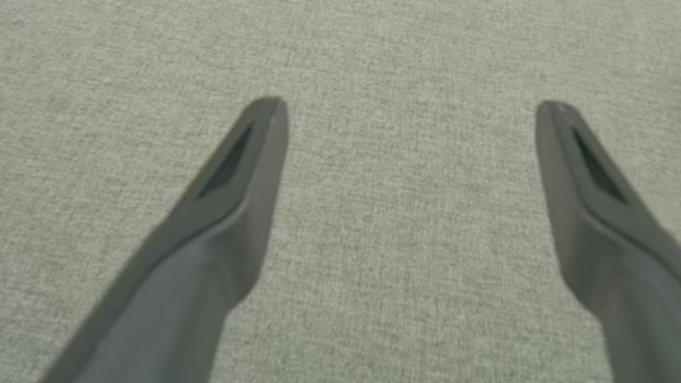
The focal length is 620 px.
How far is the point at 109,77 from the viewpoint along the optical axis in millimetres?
238

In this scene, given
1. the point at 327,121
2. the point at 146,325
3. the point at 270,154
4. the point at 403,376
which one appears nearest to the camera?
the point at 146,325

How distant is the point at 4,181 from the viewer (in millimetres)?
207

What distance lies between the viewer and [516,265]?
0.675 feet

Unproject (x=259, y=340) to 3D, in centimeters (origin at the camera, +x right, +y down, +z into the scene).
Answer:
(-2.2, 4.1, 18.7)

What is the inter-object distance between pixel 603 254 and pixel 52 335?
0.155 metres

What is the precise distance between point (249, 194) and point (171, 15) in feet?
0.657

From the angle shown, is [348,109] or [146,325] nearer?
[146,325]

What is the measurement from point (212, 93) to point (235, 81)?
0.010m

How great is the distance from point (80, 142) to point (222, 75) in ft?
0.187

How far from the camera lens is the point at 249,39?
0.846ft

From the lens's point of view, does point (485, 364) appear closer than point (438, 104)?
Yes

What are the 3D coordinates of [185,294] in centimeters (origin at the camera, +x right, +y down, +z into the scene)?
(-1.8, 1.2, 7.6)

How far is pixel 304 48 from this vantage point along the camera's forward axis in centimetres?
25.8

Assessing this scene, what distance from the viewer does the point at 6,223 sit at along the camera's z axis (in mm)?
199

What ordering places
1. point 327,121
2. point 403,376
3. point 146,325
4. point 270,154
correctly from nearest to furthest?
1. point 146,325
2. point 270,154
3. point 403,376
4. point 327,121

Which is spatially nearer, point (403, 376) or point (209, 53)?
point (403, 376)

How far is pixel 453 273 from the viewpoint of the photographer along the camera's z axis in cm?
20.2

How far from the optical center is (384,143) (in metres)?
0.230

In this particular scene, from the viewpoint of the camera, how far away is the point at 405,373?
0.609ft

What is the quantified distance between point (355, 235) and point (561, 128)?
0.120 m

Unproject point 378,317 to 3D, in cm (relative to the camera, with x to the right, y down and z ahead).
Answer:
(1.2, 3.7, 19.4)

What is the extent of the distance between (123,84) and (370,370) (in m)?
0.137
